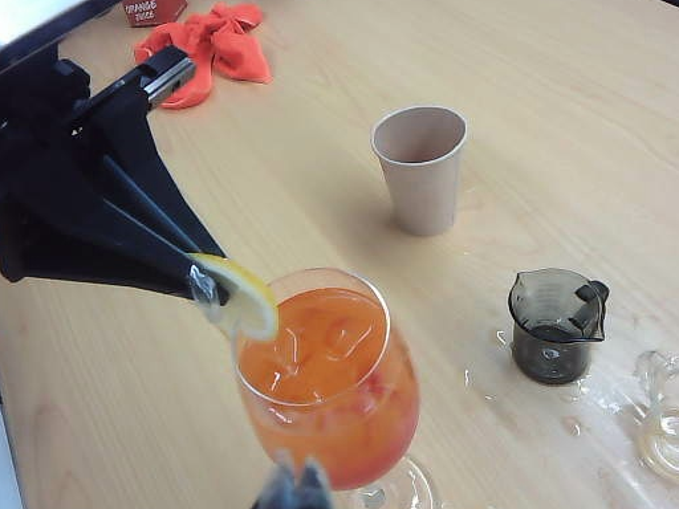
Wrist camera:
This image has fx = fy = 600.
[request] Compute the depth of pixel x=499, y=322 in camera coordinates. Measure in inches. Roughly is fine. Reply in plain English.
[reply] From the lens, pixel x=499, y=322 is about 18 inches away.
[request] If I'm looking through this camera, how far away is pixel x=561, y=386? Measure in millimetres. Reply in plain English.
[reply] The z-distance from the camera to pixel x=561, y=386 is 414 millimetres.
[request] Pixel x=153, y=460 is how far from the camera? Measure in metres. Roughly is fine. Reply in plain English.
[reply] Measured from the camera, pixel x=153, y=460 is 0.43 metres away.
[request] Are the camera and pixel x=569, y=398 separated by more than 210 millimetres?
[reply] Yes.
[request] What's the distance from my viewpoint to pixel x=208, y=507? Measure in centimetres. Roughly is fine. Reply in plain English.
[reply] Looking through the camera, pixel x=208, y=507 is about 40 centimetres away.
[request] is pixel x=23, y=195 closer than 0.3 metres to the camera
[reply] Yes.
